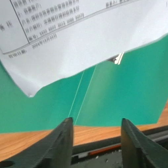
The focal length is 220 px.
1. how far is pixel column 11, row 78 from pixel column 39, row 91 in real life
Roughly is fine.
0.04 m.
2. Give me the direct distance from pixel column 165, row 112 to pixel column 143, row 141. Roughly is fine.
0.49 m.
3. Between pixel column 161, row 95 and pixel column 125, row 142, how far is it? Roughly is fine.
0.40 m.
